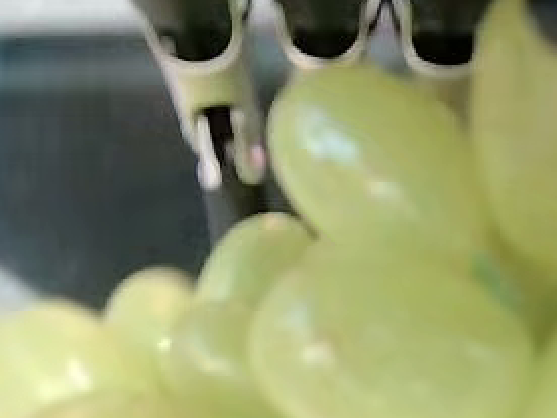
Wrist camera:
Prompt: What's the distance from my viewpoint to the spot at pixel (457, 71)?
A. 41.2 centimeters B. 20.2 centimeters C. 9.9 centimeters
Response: C

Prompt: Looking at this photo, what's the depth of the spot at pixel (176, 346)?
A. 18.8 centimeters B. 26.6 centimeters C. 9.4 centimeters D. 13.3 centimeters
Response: C

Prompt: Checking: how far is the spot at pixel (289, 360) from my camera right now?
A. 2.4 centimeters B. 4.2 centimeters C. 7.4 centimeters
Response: C

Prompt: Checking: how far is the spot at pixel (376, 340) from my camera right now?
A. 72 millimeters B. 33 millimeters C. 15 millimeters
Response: A

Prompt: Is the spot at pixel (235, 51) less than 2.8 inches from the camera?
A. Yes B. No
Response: B

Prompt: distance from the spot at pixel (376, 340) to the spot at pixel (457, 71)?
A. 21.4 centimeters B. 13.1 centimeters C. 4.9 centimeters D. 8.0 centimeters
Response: C

